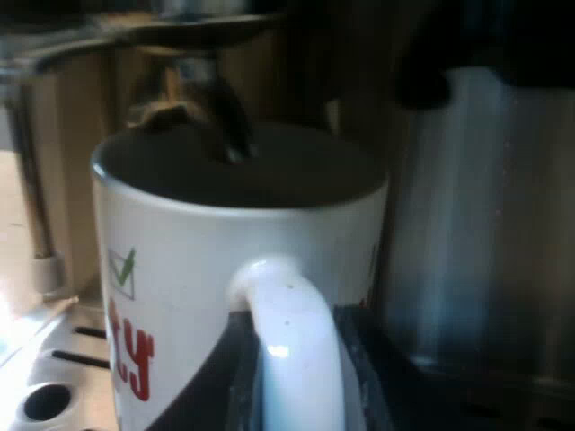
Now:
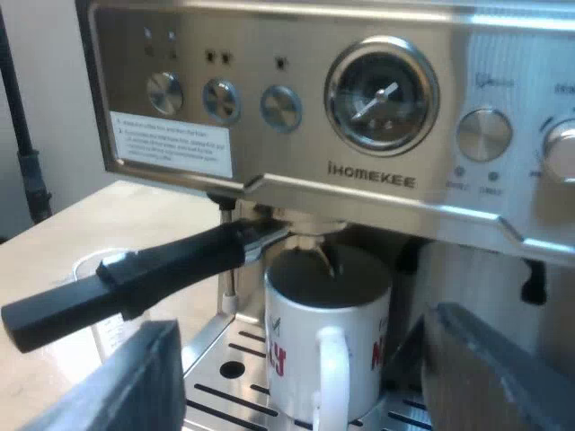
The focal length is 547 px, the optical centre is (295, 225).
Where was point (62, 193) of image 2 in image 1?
out of view
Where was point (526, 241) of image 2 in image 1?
out of view
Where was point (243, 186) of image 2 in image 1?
out of view
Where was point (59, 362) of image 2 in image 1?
out of view
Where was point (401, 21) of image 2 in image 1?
out of view
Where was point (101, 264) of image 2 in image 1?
out of view
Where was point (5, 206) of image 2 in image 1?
out of view
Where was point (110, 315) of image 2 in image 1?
out of view
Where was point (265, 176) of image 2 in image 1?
out of view
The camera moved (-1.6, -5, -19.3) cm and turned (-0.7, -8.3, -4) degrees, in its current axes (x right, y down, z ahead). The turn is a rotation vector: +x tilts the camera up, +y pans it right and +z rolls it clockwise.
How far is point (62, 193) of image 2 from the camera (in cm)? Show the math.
Same point in image 1: out of view, so can't triangulate
Estimated depth ≈ 154.8 cm
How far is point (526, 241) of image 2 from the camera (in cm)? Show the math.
Same point in image 1: out of view, so can't triangulate
Estimated depth ≈ 22.1 cm
